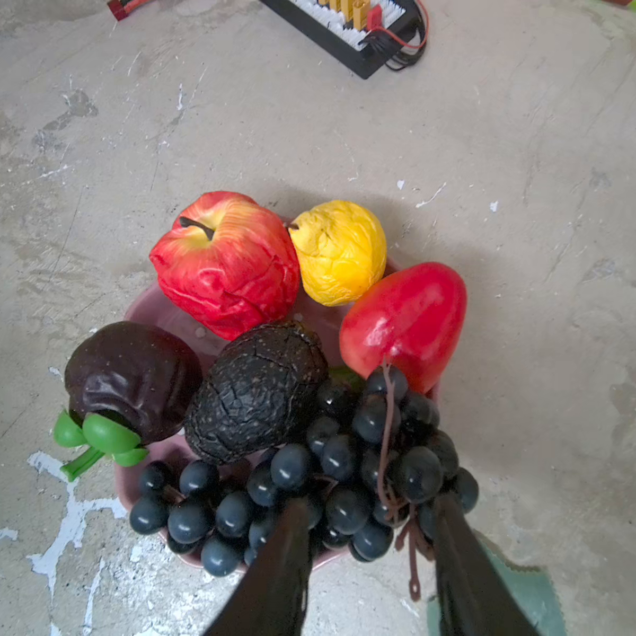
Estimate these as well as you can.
<question>Sweeping right in the camera image, does the gripper travel away from or toward the green leaf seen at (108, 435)?</question>
<answer>away from</answer>
<question>If a crop mistakenly cut the green leaf out of the photo, which half was kept, right or left?</question>
<answer>right</answer>
